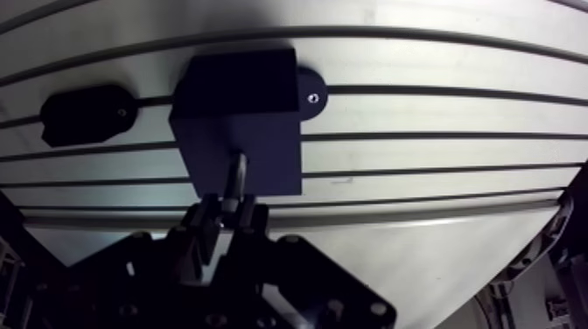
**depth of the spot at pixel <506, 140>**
approximately 0.288 m

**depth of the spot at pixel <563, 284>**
approximately 2.724 m

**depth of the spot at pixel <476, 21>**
approximately 0.196 m

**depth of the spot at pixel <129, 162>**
approximately 0.306 m

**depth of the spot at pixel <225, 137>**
approximately 0.190 m

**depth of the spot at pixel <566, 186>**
approximately 0.357 m

